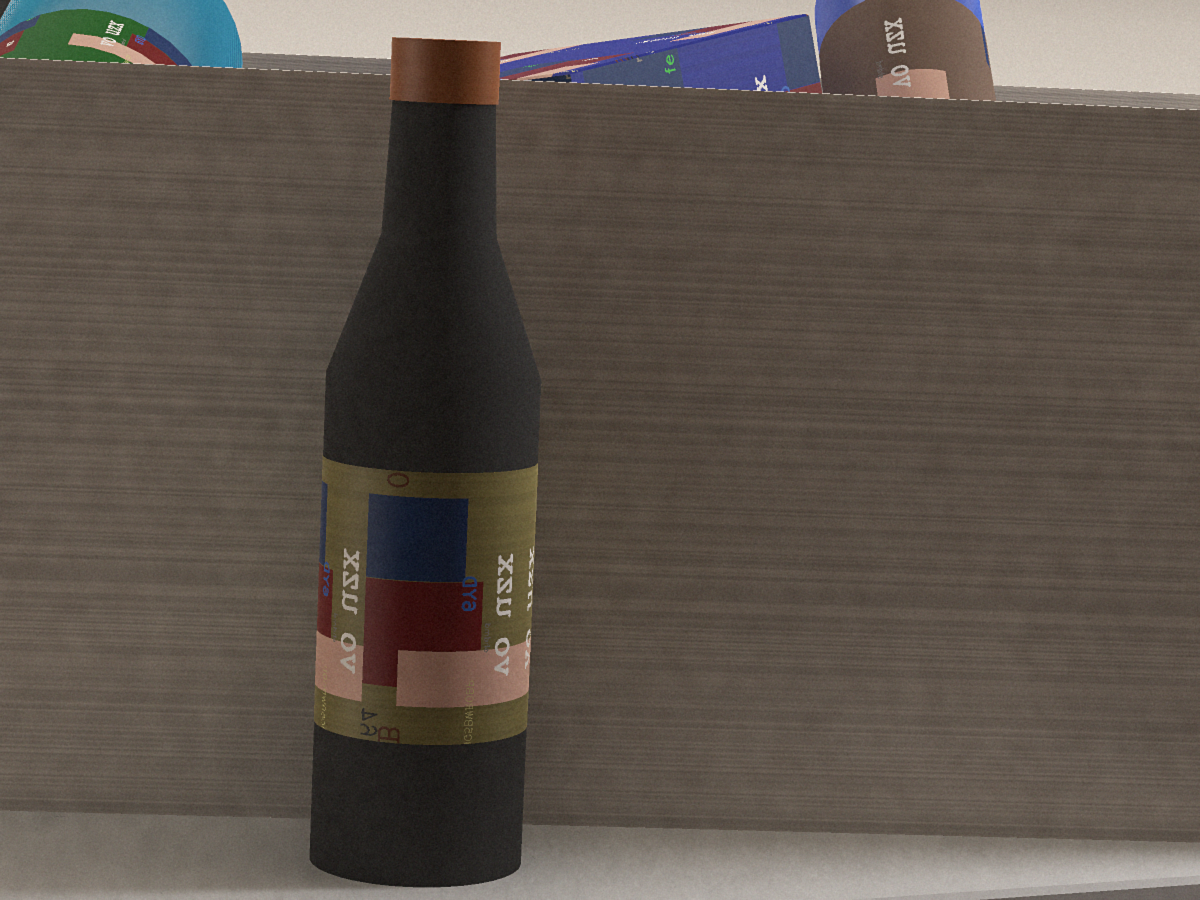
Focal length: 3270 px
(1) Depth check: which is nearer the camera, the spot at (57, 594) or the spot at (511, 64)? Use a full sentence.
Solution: Of the spot at (57, 594) and the spot at (511, 64), nearest the camera position is the spot at (57, 594).
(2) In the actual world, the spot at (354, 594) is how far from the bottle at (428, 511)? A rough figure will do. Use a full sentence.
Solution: The estimated distance from the bottle at (428, 511) to the spot at (354, 594) is 0.03 m.
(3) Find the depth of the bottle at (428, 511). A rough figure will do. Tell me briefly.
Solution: The bottle at (428, 511) is at a depth of 0.88 m.
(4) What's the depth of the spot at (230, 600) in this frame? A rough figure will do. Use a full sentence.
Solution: From where the picture was taken, the spot at (230, 600) is about 0.96 m away.
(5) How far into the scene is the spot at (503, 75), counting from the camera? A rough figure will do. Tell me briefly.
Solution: The depth of the spot at (503, 75) is 1.08 m.
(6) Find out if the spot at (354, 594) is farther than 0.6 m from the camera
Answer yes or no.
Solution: yes
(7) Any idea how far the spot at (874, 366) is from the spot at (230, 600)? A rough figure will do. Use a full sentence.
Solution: The segment joining the spot at (874, 366) and the spot at (230, 600) has a length of 0.20 m.
